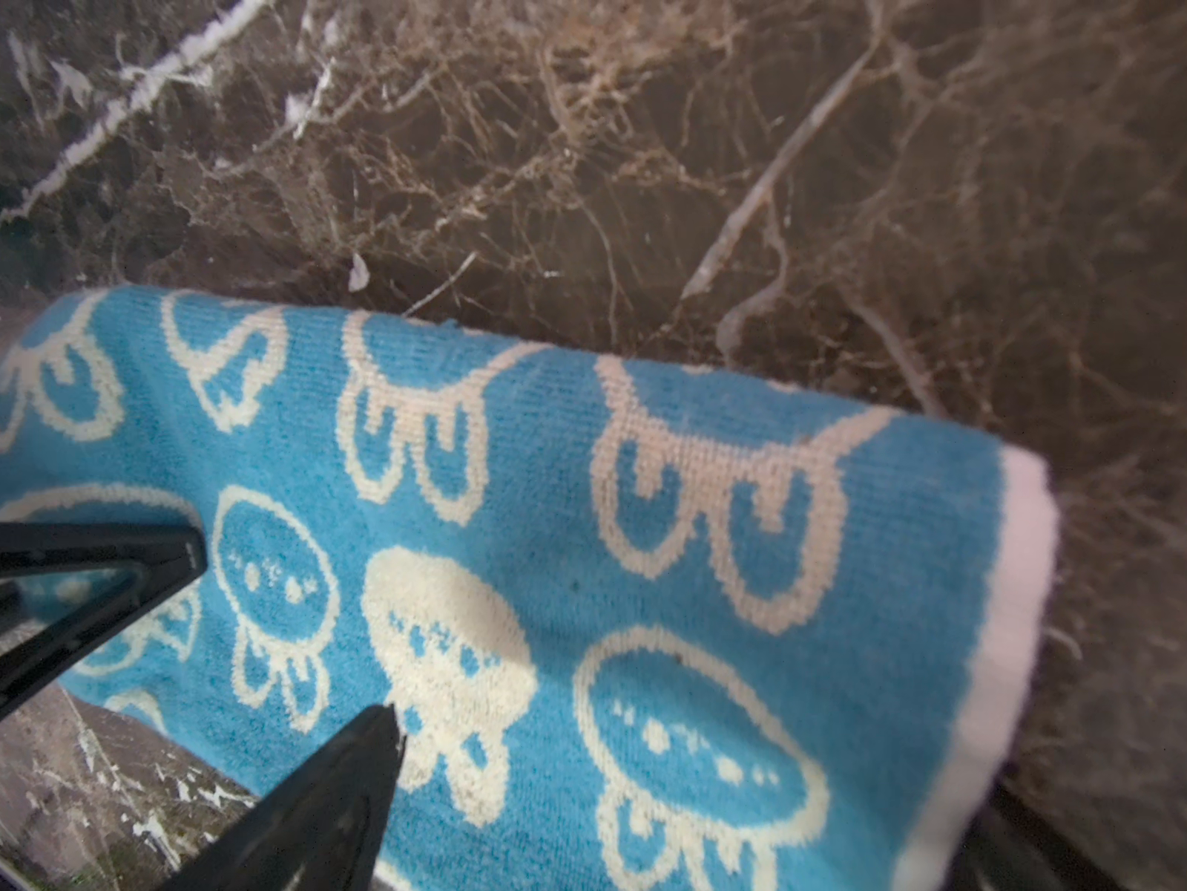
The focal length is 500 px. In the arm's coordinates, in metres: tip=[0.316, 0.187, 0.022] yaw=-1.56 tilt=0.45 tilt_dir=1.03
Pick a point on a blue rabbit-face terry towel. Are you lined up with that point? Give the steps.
Blue rabbit-face terry towel: at (680, 595)
Spot straight below the gripper: (640, 713)
Error right in the picture: about 0.009 m
Error up in the picture: about 0.028 m
Picture right, in the arm's axes = (cos(yaw), sin(yaw)) = (cos(-1.56), sin(-1.56)) = (0.011, -1.000)
Picture up, in the arm's axes = (-sin(yaw), cos(yaw)) = (1.000, 0.011)
Move = error right * picture right + error up * picture up = 0.009 * (0.011, -1.000) + 0.028 * (1.000, 0.011) = (0.028, -0.009) m
New position = tip + move = (0.316, 0.187) + (0.028, -0.009) = (0.344, 0.178) m
Distance to move = sqrt(0.028^2 + (-0.009)^2) = 0.029 m
Lined up (within 0.02 m)? 0.029 >= 0.02, so no
